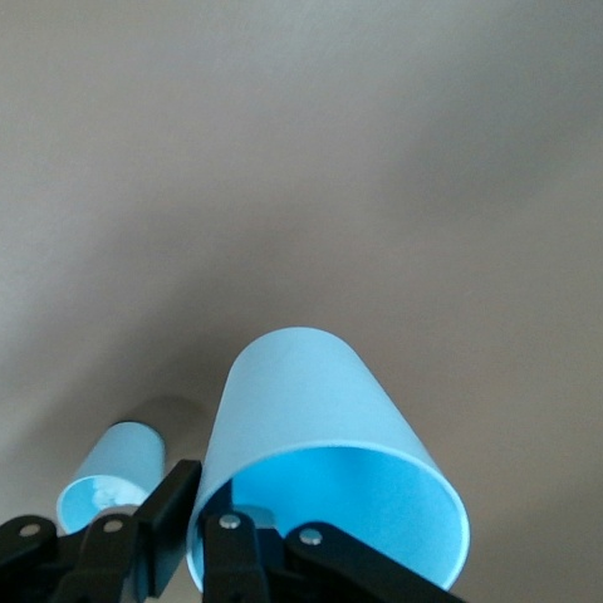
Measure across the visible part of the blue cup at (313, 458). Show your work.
Physical span ≈ 6.4 cm
Edges: (205, 458), (431, 458)
Span in the image = 431 - 205 = 226 px
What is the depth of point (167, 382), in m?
0.406
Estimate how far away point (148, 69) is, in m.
0.316
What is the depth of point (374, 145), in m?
0.327
